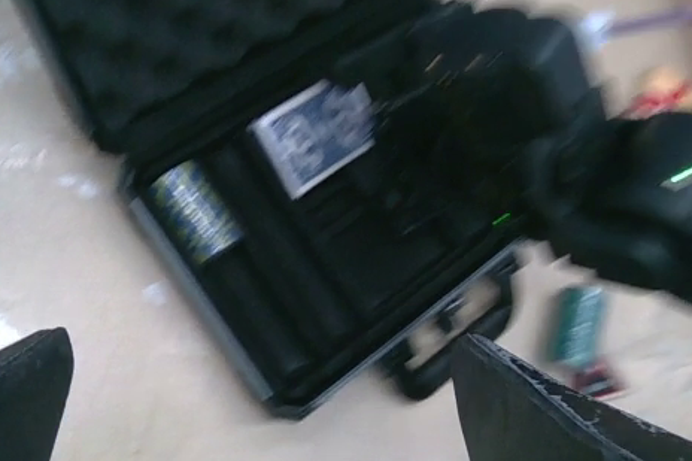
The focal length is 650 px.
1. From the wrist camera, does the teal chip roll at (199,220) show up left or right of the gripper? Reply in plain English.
The lateral correction needed for the teal chip roll at (199,220) is to the left.
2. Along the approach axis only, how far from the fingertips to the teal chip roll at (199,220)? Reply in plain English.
The approach-axis offset between the TCP and the teal chip roll at (199,220) is 0.23 m.
